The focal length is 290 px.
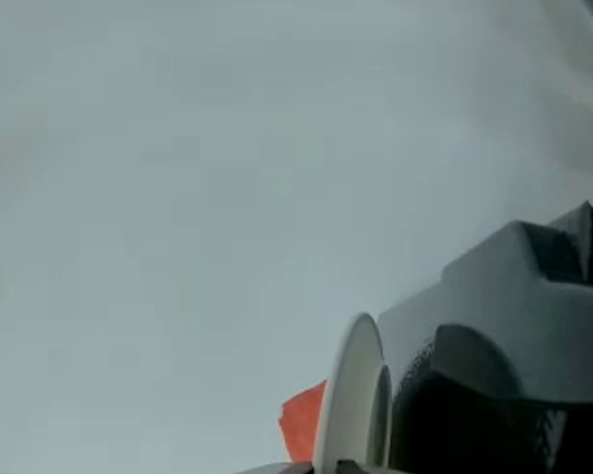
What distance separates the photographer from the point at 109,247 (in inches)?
17.79

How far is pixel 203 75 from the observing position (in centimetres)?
46.3

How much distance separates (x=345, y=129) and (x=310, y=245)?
166 millimetres

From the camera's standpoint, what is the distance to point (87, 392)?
1.323 ft

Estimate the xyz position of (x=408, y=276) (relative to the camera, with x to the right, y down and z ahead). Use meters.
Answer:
(0.140, 0.045, 0.344)

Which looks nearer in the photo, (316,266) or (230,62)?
(316,266)

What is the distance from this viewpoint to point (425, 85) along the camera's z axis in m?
0.383

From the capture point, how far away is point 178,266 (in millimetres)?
419

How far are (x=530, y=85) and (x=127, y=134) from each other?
599 millimetres

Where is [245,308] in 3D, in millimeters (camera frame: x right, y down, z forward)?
(-71, 96, 387)

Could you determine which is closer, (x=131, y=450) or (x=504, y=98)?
(x=504, y=98)

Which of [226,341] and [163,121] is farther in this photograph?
[163,121]

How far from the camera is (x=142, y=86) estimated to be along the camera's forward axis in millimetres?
487

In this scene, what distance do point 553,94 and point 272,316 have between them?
0.451 m

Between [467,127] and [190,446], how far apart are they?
606 mm

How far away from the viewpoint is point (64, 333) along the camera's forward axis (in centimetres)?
43.7

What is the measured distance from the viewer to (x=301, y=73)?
1.420ft

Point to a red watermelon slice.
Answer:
(301, 421)

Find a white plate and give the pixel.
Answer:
(352, 406)
